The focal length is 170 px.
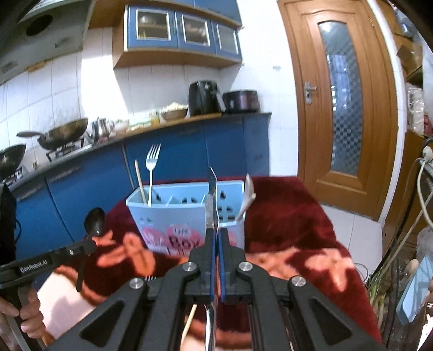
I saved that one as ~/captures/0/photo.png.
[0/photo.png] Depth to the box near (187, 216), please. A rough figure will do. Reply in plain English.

Roughly 23 cm.

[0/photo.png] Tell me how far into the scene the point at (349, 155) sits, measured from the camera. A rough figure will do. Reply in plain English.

I'd estimate 105 cm.

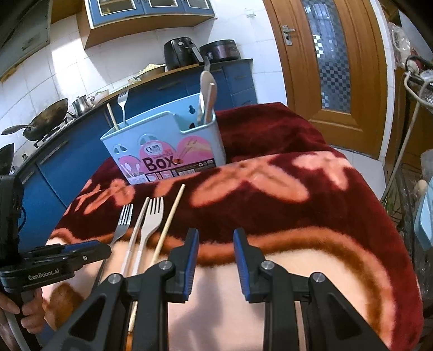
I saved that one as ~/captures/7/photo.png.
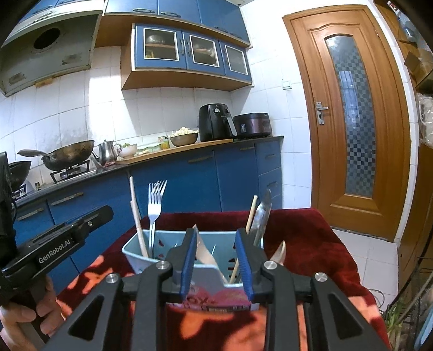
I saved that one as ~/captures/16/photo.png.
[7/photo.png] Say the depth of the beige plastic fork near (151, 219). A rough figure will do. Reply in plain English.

19 cm.

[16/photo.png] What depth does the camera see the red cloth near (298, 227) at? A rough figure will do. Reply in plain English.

36 cm, roughly.

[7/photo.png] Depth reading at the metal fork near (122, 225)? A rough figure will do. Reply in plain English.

The camera is 20 cm from the metal fork near (122, 225).

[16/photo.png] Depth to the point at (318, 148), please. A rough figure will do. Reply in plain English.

It's roughly 118 cm from the lens.

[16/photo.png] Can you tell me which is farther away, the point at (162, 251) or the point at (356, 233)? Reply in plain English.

Farther: the point at (356, 233)

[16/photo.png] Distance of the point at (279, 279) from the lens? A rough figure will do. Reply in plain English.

Around 6 cm.

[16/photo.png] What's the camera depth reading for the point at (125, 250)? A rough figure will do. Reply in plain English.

21 cm, roughly.

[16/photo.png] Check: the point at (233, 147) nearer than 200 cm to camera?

yes

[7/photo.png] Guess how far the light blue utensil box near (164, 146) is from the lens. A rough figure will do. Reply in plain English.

24 cm from the camera.

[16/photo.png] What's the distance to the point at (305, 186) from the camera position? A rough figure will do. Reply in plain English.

Around 135 cm.

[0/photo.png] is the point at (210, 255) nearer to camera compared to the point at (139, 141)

yes

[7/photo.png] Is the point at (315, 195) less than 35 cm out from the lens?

yes

